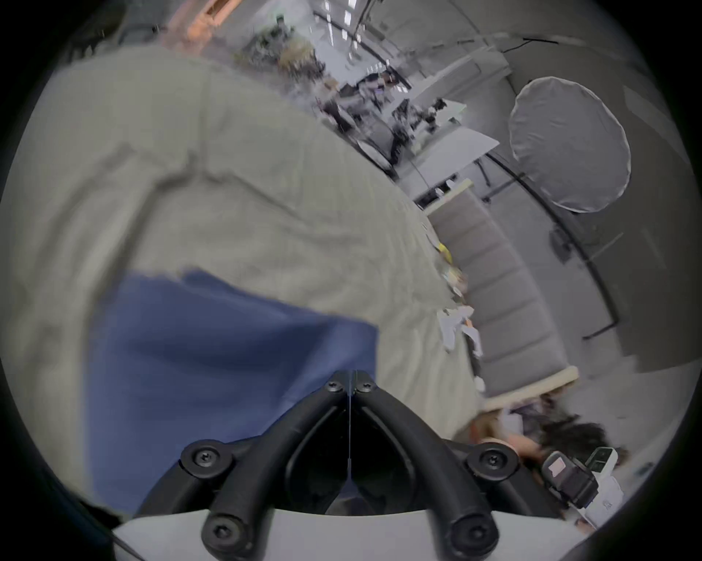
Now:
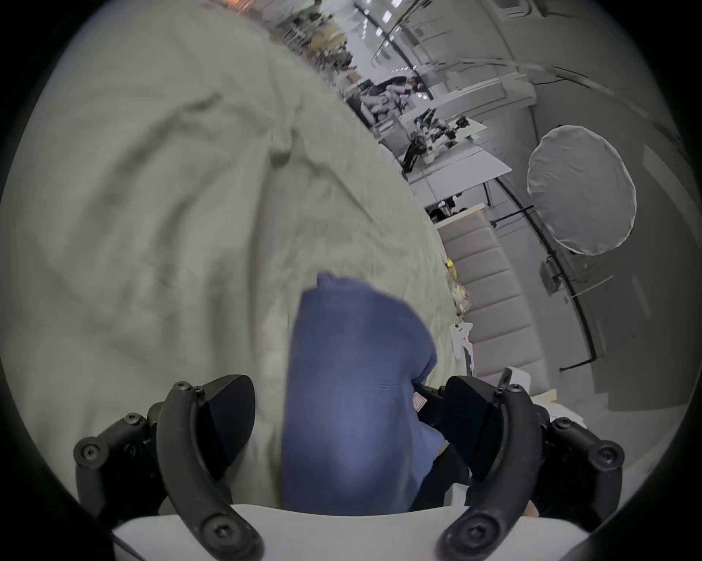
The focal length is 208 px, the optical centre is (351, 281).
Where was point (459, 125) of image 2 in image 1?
[436, 108]
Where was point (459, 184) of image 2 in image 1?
[448, 166]
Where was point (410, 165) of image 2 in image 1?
[395, 158]
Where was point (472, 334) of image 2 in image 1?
[475, 317]
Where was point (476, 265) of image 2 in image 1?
[470, 244]
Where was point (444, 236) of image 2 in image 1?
[434, 221]
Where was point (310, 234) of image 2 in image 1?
[193, 242]
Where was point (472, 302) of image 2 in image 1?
[470, 284]
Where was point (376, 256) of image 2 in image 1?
[294, 249]
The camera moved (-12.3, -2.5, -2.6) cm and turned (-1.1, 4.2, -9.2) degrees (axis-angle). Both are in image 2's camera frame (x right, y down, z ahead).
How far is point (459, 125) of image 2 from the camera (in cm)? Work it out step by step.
Same point in image 1: (436, 108)
Lens distortion: too large to triangulate
Estimated depth ~ 203.6 cm
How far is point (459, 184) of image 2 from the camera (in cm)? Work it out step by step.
Same point in image 1: (448, 166)
Lens distortion: too large to triangulate
Estimated depth ~ 255.8 cm
